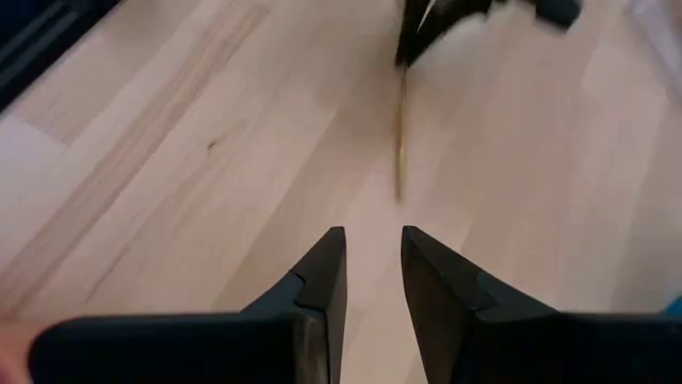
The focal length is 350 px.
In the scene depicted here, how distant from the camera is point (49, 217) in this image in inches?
8.64

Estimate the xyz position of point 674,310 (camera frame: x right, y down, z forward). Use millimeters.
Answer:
(285, 103, 293)

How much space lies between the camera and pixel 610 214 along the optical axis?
306mm

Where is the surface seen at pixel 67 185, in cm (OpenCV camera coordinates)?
(-17.9, -0.3, 22.6)

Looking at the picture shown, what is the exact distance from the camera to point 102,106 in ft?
0.794

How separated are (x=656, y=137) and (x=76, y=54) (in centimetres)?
51.5

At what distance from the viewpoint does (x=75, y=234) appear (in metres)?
0.220

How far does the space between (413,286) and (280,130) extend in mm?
197

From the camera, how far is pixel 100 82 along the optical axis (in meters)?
0.246

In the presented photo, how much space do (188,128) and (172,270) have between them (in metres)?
0.100

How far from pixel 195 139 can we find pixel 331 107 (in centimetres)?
10.6

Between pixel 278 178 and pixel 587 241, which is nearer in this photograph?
pixel 278 178

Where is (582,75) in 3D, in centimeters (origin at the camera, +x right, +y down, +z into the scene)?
(24.1, -11.4, 33.9)

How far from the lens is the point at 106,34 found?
0.834 feet

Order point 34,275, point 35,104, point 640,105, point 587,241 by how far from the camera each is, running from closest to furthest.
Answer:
point 34,275
point 35,104
point 587,241
point 640,105

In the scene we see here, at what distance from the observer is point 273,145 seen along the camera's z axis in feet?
0.853

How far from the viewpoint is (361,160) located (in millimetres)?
271

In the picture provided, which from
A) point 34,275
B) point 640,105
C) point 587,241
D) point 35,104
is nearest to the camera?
point 34,275

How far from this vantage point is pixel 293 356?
0.037 m

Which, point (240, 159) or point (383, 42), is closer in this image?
point (240, 159)

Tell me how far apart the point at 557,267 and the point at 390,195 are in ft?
0.504

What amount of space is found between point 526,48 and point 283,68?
0.237 metres

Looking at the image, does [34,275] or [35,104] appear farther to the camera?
[35,104]
